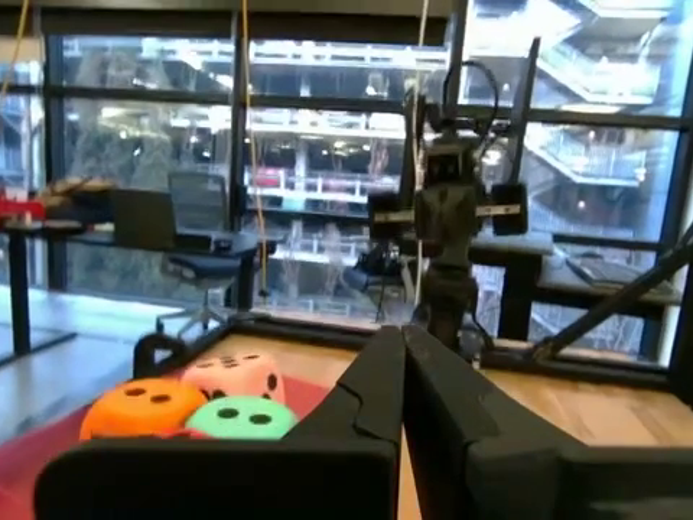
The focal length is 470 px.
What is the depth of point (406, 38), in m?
2.519
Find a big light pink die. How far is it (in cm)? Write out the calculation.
Location: (236, 374)
Edges: (184, 373), (280, 377)
Size in pixels = √((280 - 184)² + (377 - 373)²) = 96 px
True size ≈ 8.6 cm
Depth = focal length × true size / size in pixels = 470 × 8.6 / 96 = 42.1 cm
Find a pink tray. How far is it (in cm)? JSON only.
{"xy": [5, 470], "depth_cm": 31.6}
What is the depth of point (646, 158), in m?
2.373
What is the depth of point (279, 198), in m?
2.769
